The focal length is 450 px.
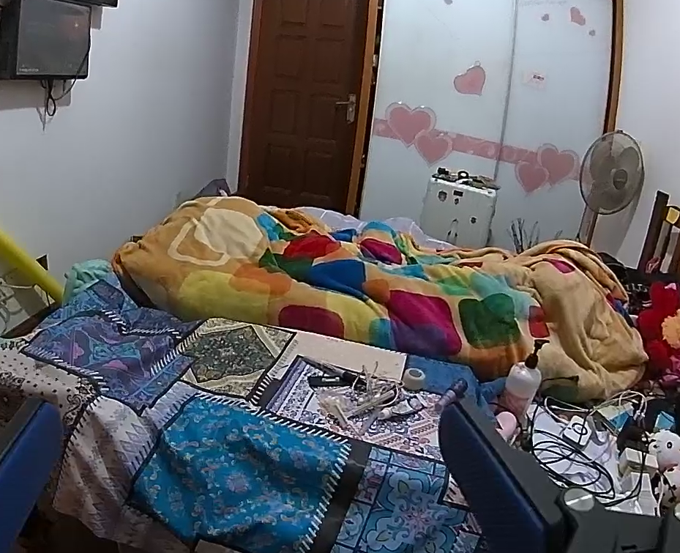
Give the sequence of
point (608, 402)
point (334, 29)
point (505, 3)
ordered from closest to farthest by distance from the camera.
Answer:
point (608, 402), point (505, 3), point (334, 29)

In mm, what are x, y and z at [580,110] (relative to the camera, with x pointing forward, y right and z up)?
(2349, 1522, 985)

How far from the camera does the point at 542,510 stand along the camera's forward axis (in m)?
0.074

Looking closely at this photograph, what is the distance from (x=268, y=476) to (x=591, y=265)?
3.671 feet

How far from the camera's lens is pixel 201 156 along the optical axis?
2.800m

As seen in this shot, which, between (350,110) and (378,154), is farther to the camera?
(350,110)

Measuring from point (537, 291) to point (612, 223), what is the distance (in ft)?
5.526

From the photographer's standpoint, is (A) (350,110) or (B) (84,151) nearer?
(B) (84,151)

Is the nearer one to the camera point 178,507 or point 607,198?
point 178,507

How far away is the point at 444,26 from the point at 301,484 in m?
2.513

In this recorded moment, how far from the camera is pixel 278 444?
0.597 m

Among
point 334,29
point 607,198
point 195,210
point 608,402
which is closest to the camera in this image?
point 608,402

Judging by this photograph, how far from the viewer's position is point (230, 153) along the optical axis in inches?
128.76

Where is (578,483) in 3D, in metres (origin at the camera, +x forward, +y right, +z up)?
(0.685, 0.460, -0.369)

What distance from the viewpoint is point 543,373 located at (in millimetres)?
934

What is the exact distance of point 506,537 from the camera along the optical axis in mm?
79

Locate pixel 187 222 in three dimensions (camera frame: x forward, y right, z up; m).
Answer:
(1.140, -0.403, 0.146)

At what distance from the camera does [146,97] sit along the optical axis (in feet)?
6.446

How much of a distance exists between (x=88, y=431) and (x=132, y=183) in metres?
1.771

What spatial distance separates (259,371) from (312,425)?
0.157 meters

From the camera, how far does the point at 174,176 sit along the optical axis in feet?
8.064

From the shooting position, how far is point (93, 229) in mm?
1754

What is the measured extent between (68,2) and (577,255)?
6.078ft
